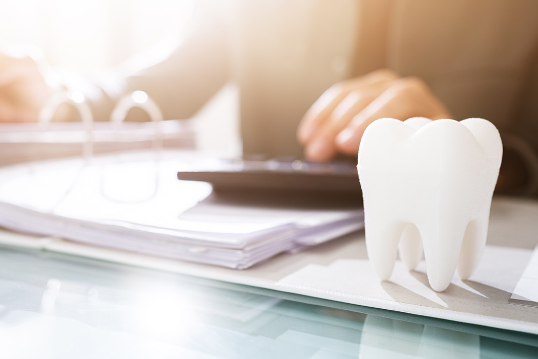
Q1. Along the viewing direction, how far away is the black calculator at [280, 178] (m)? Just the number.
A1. 0.413

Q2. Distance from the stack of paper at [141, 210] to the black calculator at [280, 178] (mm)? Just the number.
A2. 104

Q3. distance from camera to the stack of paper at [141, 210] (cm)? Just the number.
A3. 36.1

